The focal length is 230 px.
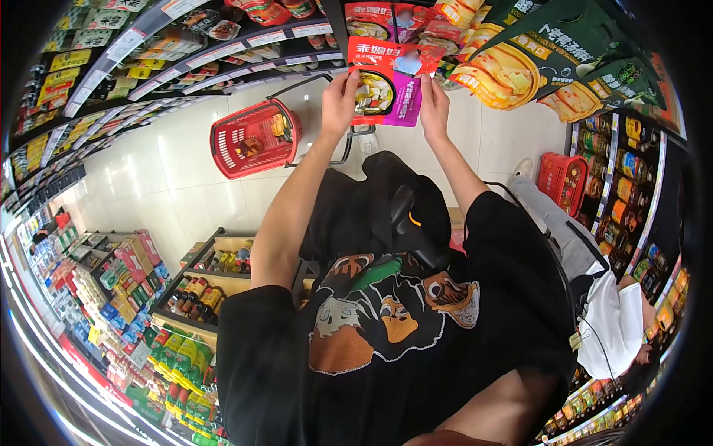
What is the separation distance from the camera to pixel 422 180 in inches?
20.76

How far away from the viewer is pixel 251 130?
1.165 m

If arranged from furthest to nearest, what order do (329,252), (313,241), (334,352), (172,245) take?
(172,245)
(313,241)
(329,252)
(334,352)

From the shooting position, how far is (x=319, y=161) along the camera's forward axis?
377mm

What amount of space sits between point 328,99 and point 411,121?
22.0 centimetres

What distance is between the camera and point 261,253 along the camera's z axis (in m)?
0.323

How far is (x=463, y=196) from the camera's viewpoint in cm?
39.4

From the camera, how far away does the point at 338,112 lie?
0.377 metres

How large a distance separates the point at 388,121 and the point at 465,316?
436 millimetres

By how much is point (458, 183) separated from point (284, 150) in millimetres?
945

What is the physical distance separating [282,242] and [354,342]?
186 mm

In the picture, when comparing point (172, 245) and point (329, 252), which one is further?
point (172, 245)

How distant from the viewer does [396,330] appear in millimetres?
227

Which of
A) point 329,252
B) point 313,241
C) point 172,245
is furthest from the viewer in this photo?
point 172,245

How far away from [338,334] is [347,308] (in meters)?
0.046

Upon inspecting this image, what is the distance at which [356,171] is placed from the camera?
129.2 cm

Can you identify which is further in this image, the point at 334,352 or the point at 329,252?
the point at 329,252

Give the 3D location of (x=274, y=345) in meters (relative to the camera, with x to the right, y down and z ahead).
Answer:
(-0.084, 0.147, 0.221)

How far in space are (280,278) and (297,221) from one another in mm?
94

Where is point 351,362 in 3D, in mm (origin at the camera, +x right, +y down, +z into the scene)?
(3, 151, 201)

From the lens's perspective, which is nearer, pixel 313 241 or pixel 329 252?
pixel 329 252

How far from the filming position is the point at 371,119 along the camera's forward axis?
0.499 m

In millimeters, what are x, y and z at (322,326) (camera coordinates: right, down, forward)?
(-30, 127, 243)
